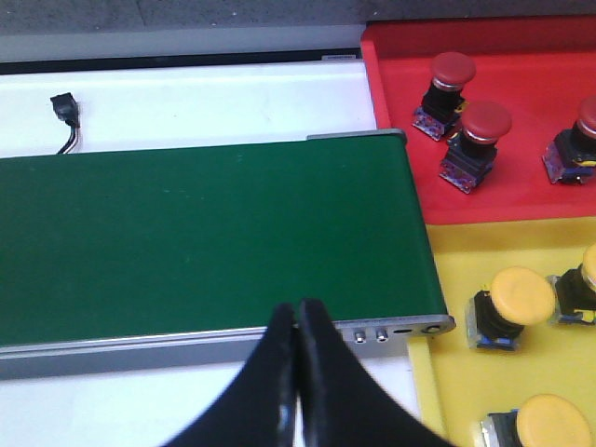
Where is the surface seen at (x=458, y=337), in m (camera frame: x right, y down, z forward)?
(0.121, 0.092, 0.342)

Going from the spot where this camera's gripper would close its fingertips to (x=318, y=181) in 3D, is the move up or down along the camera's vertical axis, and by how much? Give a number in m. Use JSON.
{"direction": "up", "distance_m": 0.055}

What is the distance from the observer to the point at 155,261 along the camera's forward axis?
30.8 cm

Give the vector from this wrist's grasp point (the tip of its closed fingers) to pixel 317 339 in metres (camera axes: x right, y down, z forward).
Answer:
(0.001, -0.007, -0.025)

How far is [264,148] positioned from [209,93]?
166 mm

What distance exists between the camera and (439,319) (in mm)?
281

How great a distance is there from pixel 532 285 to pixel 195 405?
23.8 centimetres

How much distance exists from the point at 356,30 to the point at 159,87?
0.217 meters

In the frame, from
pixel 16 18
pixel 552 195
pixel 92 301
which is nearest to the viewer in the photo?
pixel 92 301

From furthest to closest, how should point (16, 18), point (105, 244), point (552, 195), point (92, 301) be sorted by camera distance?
point (16, 18)
point (552, 195)
point (105, 244)
point (92, 301)

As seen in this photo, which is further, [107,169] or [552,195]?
[552,195]

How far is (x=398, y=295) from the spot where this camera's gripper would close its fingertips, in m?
0.187

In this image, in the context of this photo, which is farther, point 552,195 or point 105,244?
point 552,195

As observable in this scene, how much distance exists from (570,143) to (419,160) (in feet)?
0.400

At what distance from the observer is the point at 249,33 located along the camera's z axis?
0.482m

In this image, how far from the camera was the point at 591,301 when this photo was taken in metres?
0.312

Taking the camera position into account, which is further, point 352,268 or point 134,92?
point 134,92

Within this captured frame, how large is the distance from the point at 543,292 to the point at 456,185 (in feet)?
0.486

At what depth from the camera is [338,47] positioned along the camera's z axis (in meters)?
0.509

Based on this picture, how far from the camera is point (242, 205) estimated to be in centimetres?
33.1

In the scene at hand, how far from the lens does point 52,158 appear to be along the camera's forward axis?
13.92 inches

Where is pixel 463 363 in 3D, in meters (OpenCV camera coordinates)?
(0.121, 0.108, 0.332)

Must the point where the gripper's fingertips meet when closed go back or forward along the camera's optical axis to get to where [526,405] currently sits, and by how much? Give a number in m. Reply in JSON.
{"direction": "forward", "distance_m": 0.134}

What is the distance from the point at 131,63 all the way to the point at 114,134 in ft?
0.336

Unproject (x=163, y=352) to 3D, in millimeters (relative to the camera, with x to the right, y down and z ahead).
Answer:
(-85, 90, 297)

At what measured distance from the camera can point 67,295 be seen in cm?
29.6

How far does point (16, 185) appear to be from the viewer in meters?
0.342
